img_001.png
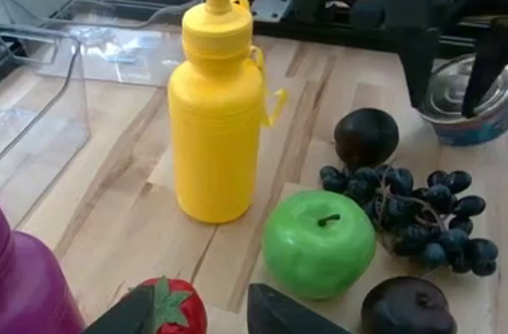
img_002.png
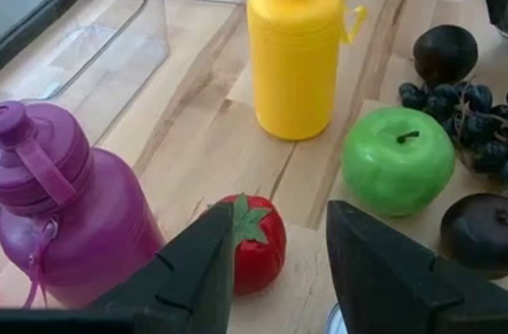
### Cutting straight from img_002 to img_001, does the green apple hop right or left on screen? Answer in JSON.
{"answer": "left"}

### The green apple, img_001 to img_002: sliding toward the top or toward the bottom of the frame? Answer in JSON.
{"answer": "toward the top"}

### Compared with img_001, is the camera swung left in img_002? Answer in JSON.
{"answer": "yes"}

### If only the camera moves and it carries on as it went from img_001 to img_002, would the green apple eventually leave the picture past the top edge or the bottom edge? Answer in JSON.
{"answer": "the top edge"}

